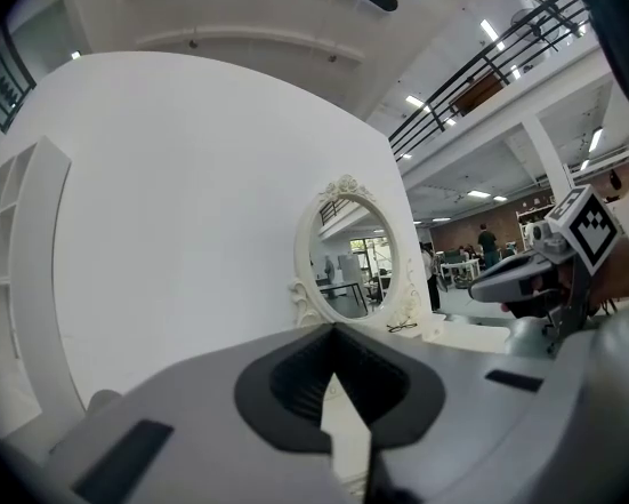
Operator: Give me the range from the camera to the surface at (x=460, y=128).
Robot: 65.2 inches
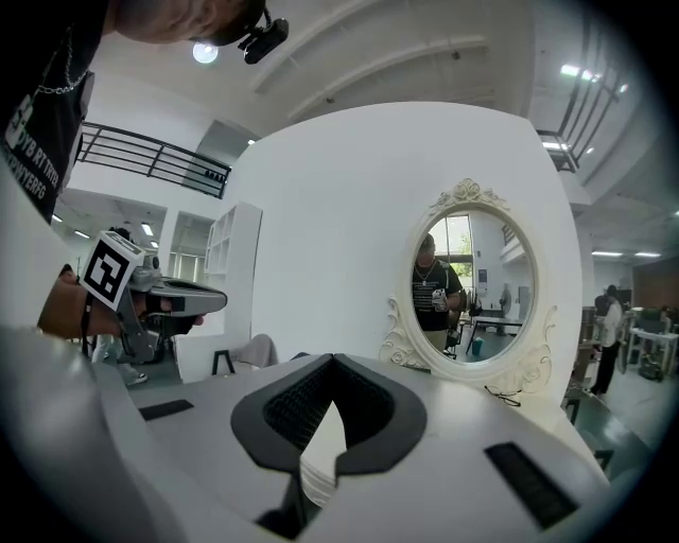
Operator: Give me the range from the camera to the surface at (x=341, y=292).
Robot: 30.9 inches
